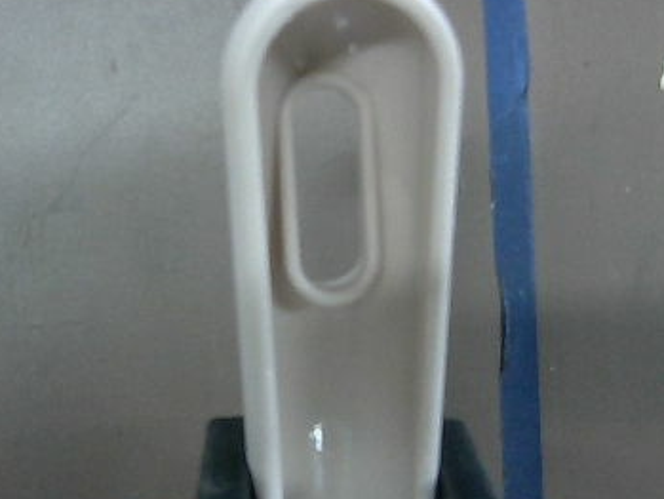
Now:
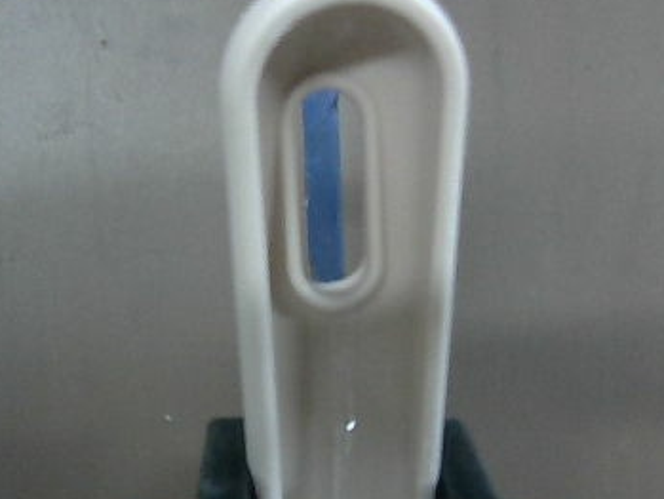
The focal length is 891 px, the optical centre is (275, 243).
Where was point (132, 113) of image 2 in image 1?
[300, 109]
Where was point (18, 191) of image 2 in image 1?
[178, 196]
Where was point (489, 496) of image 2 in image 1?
on the gripper
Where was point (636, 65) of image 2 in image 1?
out of view
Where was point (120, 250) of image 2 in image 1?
hidden
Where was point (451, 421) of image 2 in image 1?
on the gripper
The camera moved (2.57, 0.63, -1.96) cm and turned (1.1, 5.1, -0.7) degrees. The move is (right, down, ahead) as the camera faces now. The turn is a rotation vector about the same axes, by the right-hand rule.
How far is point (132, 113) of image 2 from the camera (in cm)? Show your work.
Match in image 1: (300, 109)
Lens distortion: small
Corrected for the turn = (300, 109) rotated by (-1.1, -5.1, 0.7) degrees = (222, 126)
Parallax in x = 222 − 132 = 90 px
Pixels from centre = 222 − 275 = -53 px
Depth = (focal length × move right − pixels from centre × move ahead) ÷ parallax = (891 × 2.57 − (-53) × (-1.96)) ÷ 90 = (2289.87 − 103.88) ÷ 90 = 2185.99 ÷ 90 = 24.3 cm
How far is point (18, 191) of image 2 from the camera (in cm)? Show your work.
Match in image 1: (178, 196)
Lens distortion: small
Corrected for the turn = (178, 196) rotated by (-1.1, -5.1, 0.7) degrees = (97, 211)
Parallax in x = 97 − 18 = 79 px
Pixels from centre = 97 − 275 = -178 px
Depth = (focal length × move right − pixels from centre × move ahead) ÷ parallax = (891 × 2.57 − (-178) × (-1.96)) ÷ 79 = (2289.87 − 348.88) ÷ 79 = 1940.99 ÷ 79 = 24.6 cm
